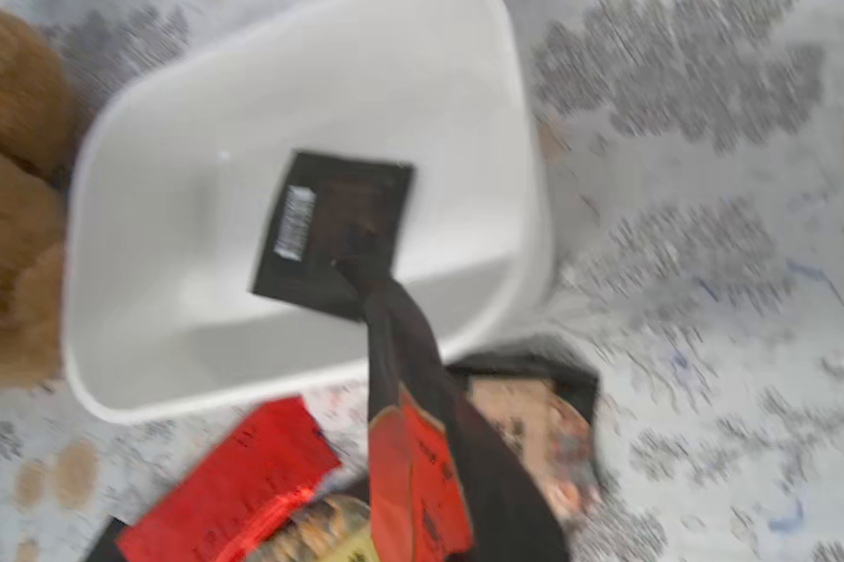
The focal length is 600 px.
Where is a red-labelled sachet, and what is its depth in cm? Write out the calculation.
Pixel: (255, 477)
Opposite edges: (188, 475), (258, 545)
Apparent size = √((258 - 188)² + (545 - 475)²) = 99 px
Real size ≈ 4.8 cm
Depth = focal length × real size / apparent size = 600 × 4.8 / 99 = 29.1 cm
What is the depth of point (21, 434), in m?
0.381
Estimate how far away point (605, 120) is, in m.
0.280
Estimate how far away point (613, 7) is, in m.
0.291
